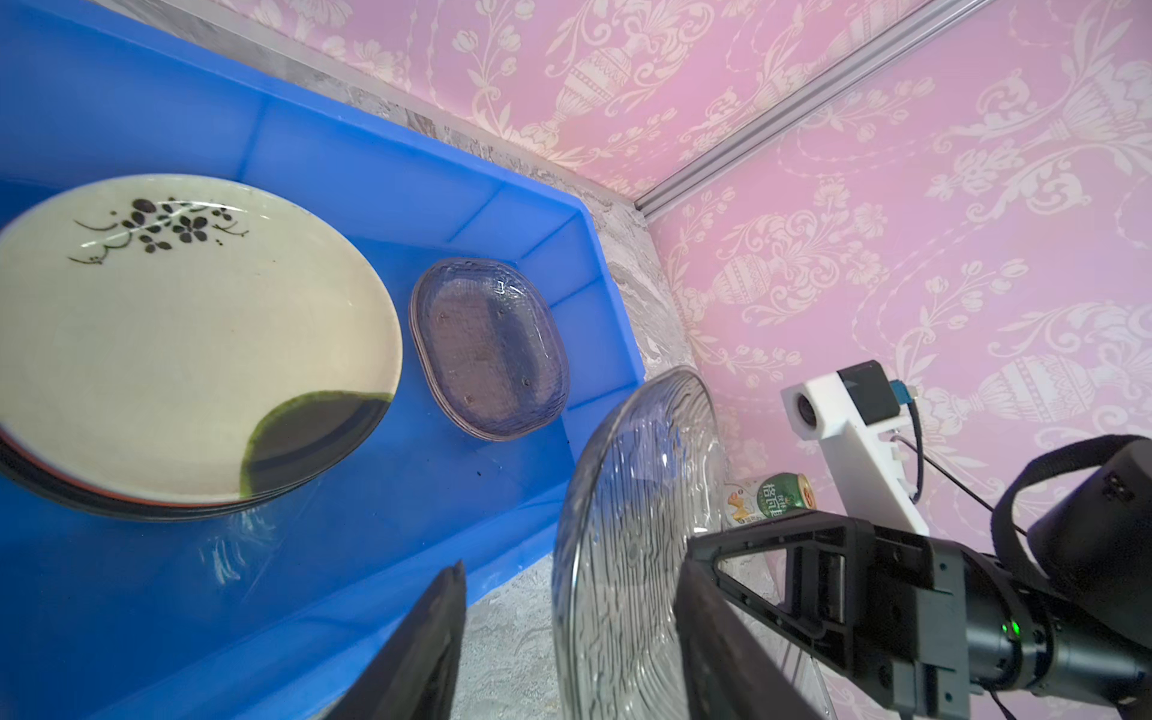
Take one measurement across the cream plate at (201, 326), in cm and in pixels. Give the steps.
Actual size ≈ 14.8 cm
Edges: (200, 177), (200, 504)
Size in pixels = 504 - 177 = 327 px
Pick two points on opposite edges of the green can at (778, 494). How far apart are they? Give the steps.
Actual size ≈ 7.6 cm
Edges: (756, 500), (811, 487)
Size in pixels = √((811 - 756)² + (500 - 487)²) = 57 px
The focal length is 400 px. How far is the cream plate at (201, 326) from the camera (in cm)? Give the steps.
Distance from the camera = focal length · actual size / size in pixels = 400 · 14.8 / 327 = 18.1 cm
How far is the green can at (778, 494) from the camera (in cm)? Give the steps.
Distance from the camera = focal length · actual size / size in pixels = 400 · 7.6 / 57 = 53.3 cm
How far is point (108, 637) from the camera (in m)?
0.16
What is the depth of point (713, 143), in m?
0.70
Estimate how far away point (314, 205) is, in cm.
25.5
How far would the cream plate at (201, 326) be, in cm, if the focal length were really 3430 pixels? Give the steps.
Distance from the camera = focal length · actual size / size in pixels = 3430 · 14.8 / 327 = 155.2 cm
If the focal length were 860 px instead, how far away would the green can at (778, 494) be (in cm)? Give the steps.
Distance from the camera = focal length · actual size / size in pixels = 860 · 7.6 / 57 = 114.7 cm
